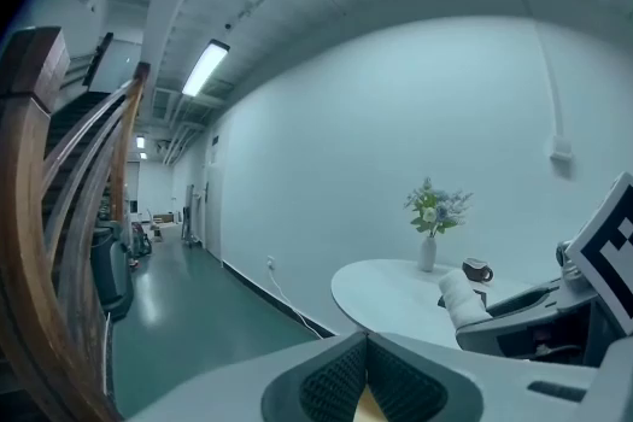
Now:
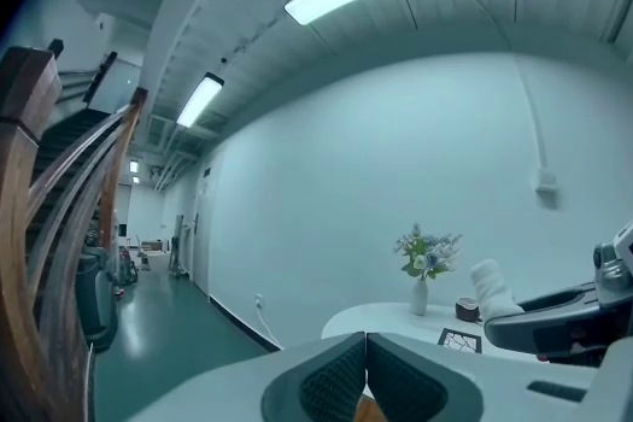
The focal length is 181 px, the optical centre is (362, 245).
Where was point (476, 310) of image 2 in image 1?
[483, 269]
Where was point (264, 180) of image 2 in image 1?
[274, 143]
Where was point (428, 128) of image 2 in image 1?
[442, 89]
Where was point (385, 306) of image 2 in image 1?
[393, 262]
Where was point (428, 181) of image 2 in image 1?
[441, 141]
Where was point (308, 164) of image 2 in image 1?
[318, 125]
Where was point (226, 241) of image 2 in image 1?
[237, 207]
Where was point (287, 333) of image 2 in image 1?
[298, 292]
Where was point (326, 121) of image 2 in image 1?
[336, 81]
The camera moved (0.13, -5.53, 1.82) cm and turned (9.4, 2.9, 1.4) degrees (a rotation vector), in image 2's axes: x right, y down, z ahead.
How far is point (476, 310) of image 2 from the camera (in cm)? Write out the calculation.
Match in image 1: (483, 269)
Lens distortion: too large to triangulate
Depth by eye ~ 55.0 cm
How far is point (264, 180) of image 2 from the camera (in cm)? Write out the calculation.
Match in image 1: (274, 143)
Lens distortion: too large to triangulate
Depth by eye ~ 135.5 cm
